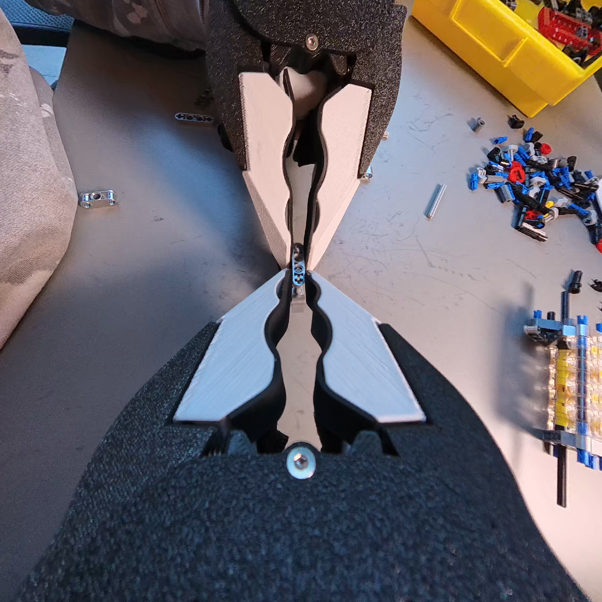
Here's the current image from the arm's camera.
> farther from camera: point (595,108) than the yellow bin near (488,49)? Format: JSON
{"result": true}
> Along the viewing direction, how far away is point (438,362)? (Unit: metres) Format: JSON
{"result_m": 0.192}
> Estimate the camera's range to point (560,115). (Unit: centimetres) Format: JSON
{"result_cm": 28.6}
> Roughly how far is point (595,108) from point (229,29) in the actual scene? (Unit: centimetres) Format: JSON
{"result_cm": 43.5}
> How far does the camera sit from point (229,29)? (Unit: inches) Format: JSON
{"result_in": 4.4}
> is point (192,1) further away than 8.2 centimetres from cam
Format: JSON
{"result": true}
